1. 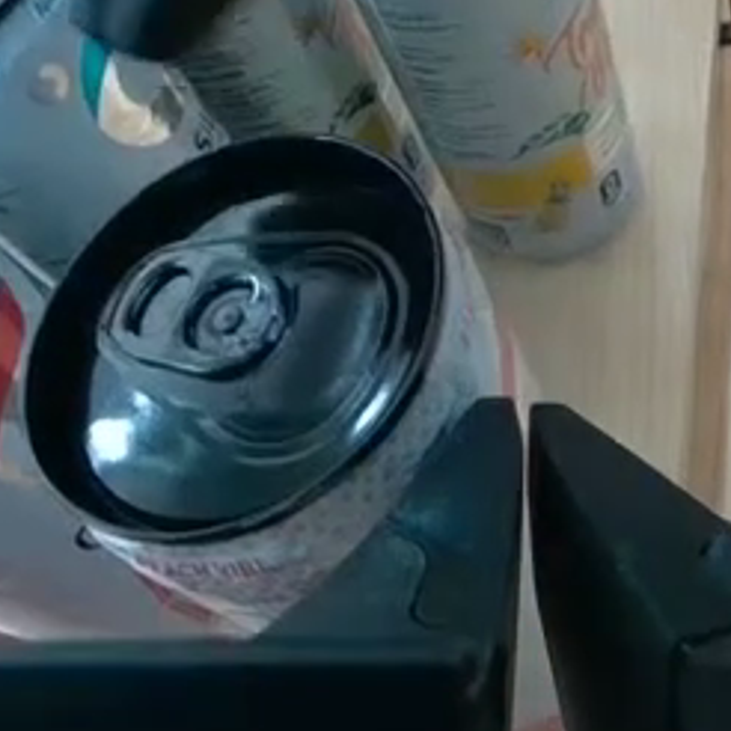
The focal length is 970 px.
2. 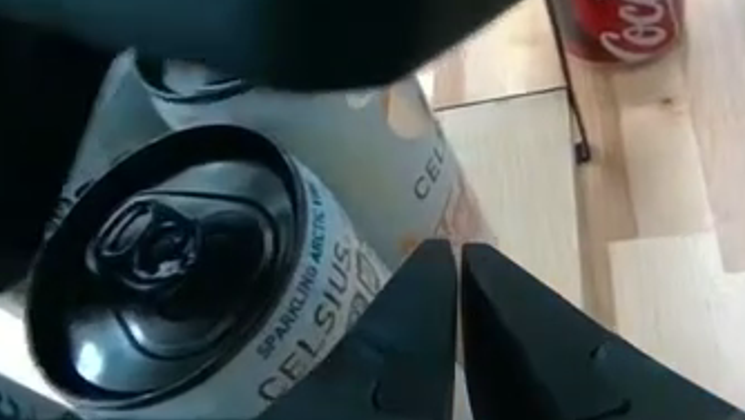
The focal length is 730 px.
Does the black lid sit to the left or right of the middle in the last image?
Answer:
Left
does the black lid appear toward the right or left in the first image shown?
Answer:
Left
